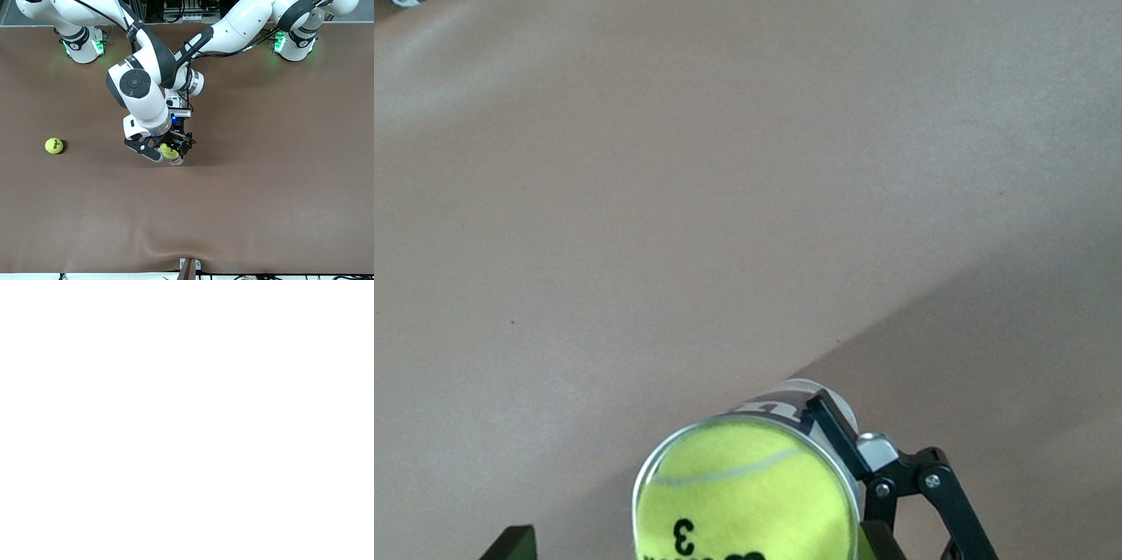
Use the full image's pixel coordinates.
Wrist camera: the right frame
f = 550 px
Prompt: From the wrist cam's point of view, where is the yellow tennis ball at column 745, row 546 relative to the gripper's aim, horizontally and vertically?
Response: 0.6 inches to the right, then 0.2 inches down

